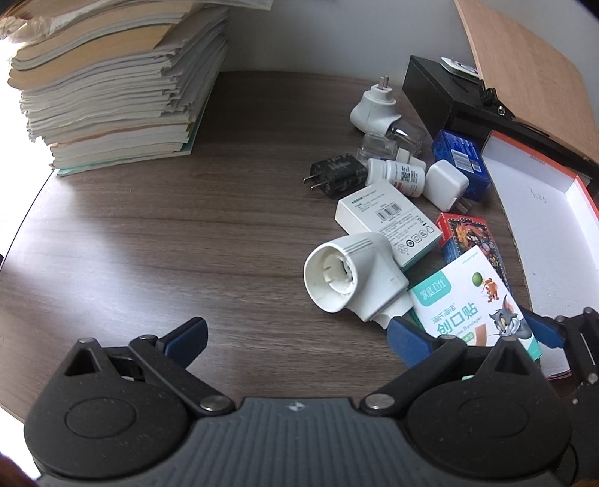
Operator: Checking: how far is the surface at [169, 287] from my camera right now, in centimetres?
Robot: Around 20.5 cm
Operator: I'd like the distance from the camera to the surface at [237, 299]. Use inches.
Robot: Around 8.0 in
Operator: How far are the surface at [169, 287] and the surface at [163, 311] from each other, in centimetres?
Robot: Around 2.1 cm
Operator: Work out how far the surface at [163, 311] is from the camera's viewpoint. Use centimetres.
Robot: Around 19.4 cm
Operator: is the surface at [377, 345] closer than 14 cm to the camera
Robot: Nope
